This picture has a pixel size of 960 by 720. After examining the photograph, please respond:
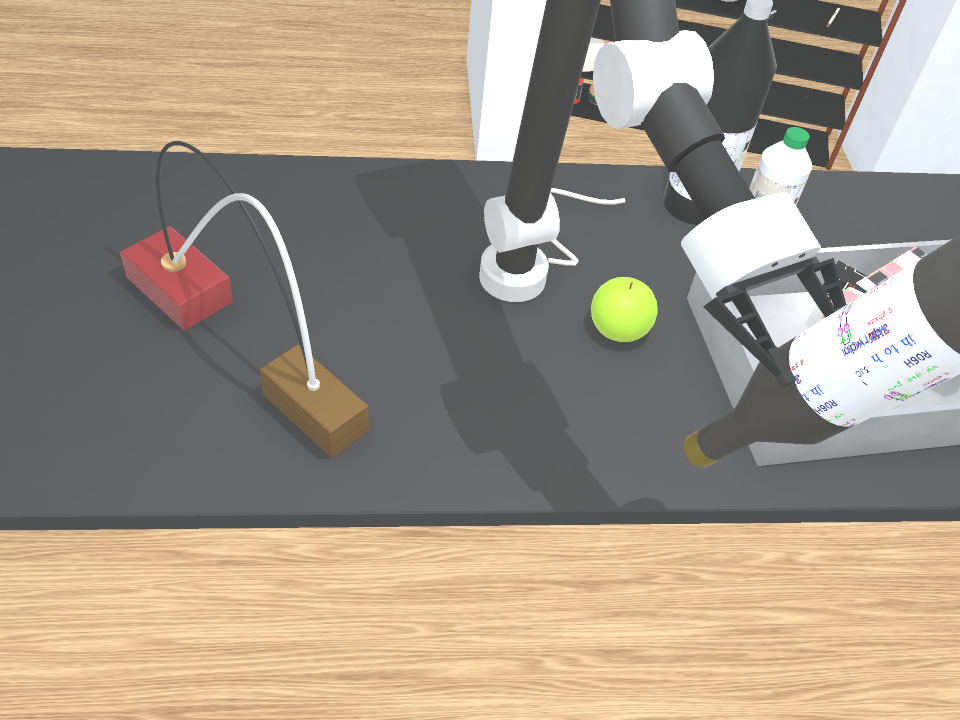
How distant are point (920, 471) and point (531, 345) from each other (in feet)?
1.529

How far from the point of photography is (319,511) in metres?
1.016

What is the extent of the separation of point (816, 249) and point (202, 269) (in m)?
0.718

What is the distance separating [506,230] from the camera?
1.139 meters

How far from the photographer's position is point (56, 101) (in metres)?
2.828

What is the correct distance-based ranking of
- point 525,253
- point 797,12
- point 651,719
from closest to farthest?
point 525,253 → point 651,719 → point 797,12

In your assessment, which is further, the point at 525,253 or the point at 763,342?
the point at 525,253

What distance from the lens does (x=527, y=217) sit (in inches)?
44.81

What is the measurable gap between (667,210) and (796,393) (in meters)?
0.716

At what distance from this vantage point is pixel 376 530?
79.44 inches

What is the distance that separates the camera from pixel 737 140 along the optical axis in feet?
4.093

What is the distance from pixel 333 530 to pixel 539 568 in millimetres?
427

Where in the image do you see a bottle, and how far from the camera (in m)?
(851, 363), 0.652 m

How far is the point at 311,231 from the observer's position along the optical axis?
1.283 metres

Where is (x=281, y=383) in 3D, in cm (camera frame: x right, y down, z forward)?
(-21.3, 2.5, 105.6)

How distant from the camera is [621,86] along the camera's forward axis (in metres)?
0.746

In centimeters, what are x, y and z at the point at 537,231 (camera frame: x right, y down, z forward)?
(6.8, -15.1, 115.7)

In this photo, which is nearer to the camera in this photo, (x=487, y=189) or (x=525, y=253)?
(x=525, y=253)
